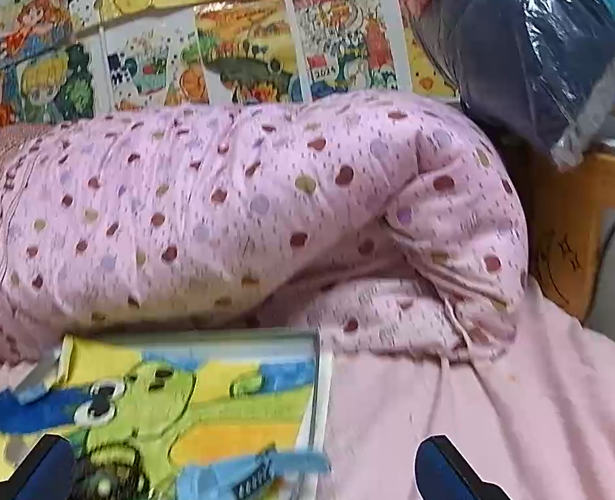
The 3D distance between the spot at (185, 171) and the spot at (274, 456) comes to 338 mm.
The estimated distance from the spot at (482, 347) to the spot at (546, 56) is 305 mm.
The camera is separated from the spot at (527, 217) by 522 mm.
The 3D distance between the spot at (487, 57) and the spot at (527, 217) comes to 228 mm.
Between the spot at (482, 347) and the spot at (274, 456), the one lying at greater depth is the spot at (482, 347).
